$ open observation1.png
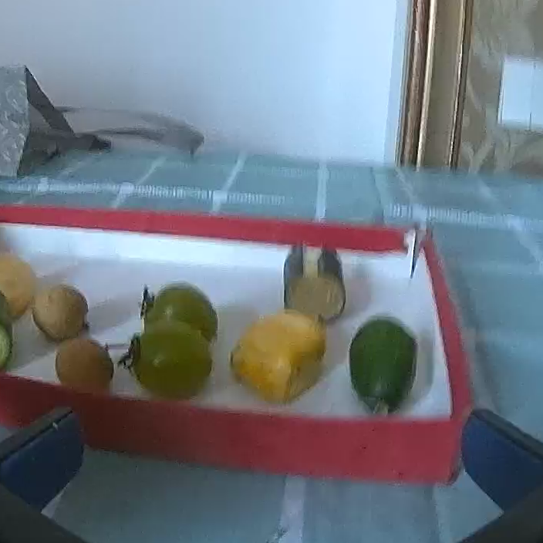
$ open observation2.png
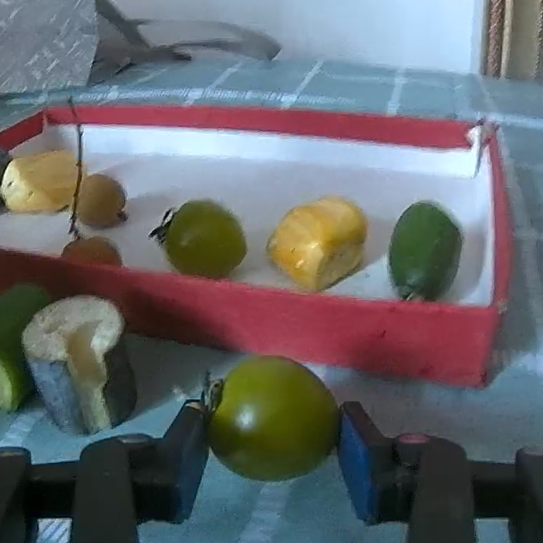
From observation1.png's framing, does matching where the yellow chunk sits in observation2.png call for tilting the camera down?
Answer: yes
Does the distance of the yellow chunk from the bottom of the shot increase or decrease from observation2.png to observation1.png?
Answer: decrease
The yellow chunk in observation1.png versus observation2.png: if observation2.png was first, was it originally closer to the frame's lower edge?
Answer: no
